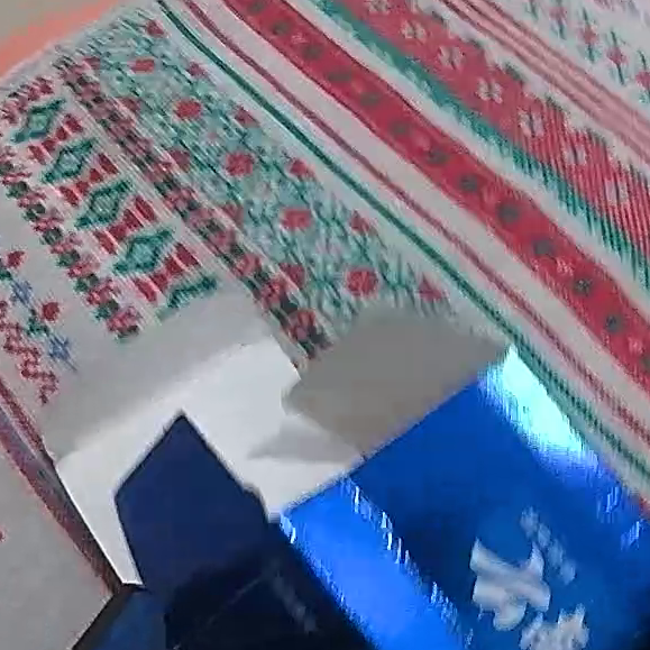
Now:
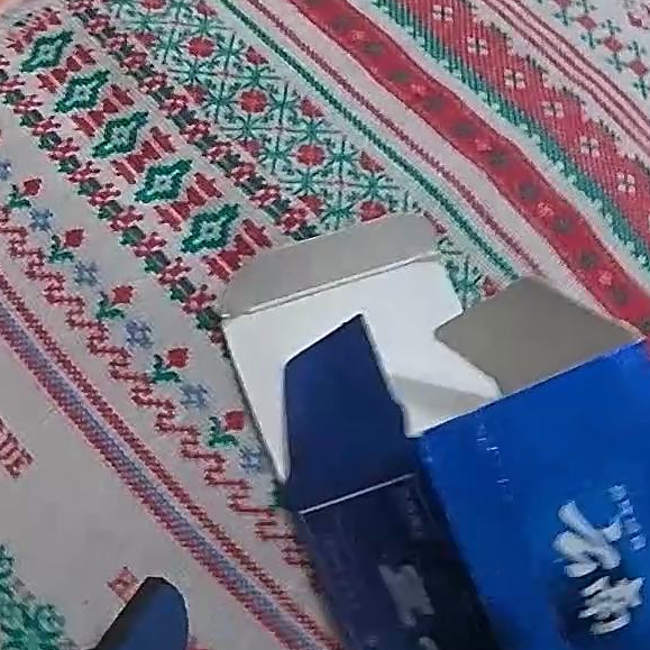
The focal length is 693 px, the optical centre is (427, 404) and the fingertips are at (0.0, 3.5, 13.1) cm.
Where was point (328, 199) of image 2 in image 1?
[313, 267]
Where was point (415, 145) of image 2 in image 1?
[415, 203]
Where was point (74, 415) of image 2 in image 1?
[42, 493]
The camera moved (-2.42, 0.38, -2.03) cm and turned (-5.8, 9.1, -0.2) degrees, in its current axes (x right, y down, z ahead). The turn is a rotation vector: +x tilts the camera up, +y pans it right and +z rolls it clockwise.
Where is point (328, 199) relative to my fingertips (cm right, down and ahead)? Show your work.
Match in image 1: (313, 267)
Lens distortion: small
Without the rotation = (313, 267) rotated by (5.8, -9.1, 0.2) degrees = (192, 184)
Disparity in x = 192 - 328 = -136 px
Pixels from centre = 192 - 427 = -235 px
Depth = (focal length × move right - pixels from centre × move ahead) / disparity = (693 × (-2.42) - (-235) × (-2.03)) / (-136) = (-1677.06 - 477.05) / (-136) = -2154.11 / (-136) = 15.8 cm
Right of the camera ≈ -2.4 cm
Down from the camera ≈ -4.9 cm
From the fingertips = (right, down, depth) - fingertips = (-2.4, -4.9, 15.8) - (0.0, 3.5, 13.1) = (-2.4, -8.4, 2.7) cm
Would the fingertips close on that exact spot? no
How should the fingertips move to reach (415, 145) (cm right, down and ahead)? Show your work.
Match in image 1: (415, 203)
Lens distortion: small
Without the rotation = (415, 203) rotated by (5.8, -9.1, 0.2) degrees = (302, 120)
Disparity in x = 302 - 415 = -113 px
Pixels from centre = 302 - 427 = -125 px
Depth = (focal length × move right - pixels from centre × move ahead) / disparity = (693 × (-2.42) - (-125) × (-2.03)) / (-113) = (-1677.06 - 253.75) / (-113) = -1930.81 / (-113) = 17.1 cm
Right of the camera ≈ -0.3 cm
Down from the camera ≈ -6.7 cm
From the fingertips = (right, down, depth) - fingertips = (-0.3, -6.7, 17.1) - (0.0, 3.5, 13.1) = (-0.3, -10.2, 4.0) cm
Would the fingertips close on that exact spot? no
